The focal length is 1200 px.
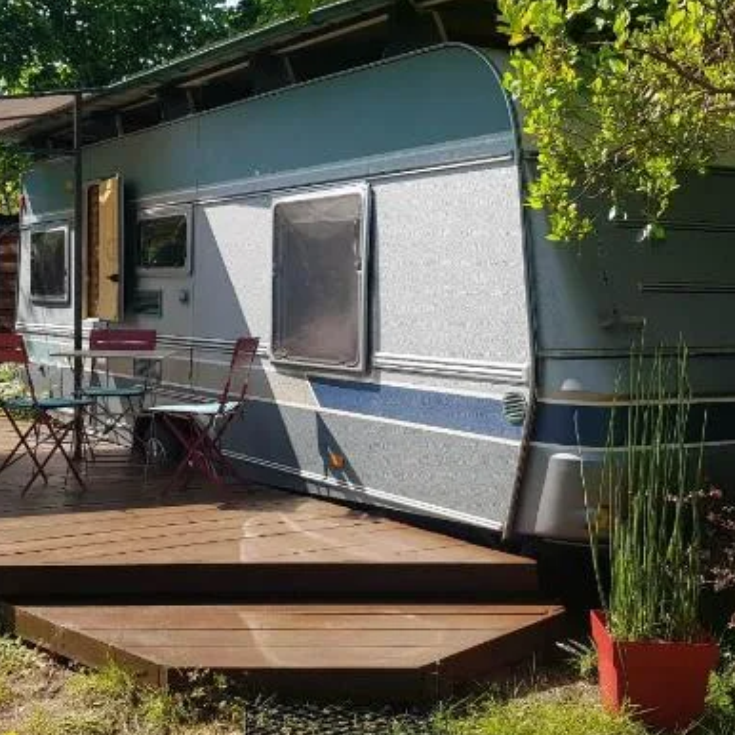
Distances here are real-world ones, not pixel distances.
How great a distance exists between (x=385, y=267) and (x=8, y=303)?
25.6ft

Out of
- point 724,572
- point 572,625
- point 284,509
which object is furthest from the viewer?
point 284,509

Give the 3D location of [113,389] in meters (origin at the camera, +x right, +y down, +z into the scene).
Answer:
(-1.79, 0.15, 8.36)

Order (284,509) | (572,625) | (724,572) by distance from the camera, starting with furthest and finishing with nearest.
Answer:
(284,509), (572,625), (724,572)

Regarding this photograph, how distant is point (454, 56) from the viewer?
5897 millimetres

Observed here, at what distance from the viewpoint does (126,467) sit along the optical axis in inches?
328

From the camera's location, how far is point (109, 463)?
846cm

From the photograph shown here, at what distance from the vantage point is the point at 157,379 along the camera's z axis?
28.4 feet

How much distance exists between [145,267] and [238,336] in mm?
1524

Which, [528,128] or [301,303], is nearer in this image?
[528,128]

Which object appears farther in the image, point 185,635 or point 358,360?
point 358,360

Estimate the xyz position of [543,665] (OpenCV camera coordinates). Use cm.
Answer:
(76, 129, 528)

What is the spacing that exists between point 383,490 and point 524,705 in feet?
6.58

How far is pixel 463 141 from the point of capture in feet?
19.1

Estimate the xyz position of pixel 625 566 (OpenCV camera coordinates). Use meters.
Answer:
(0.95, 0.73, 4.47)

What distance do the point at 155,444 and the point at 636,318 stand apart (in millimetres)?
4098

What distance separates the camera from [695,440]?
5892mm

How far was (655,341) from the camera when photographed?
5727mm

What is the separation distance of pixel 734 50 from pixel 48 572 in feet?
12.1

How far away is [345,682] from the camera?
462 cm

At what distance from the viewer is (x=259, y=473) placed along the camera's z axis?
7640 millimetres

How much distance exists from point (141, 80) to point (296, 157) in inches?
75.2
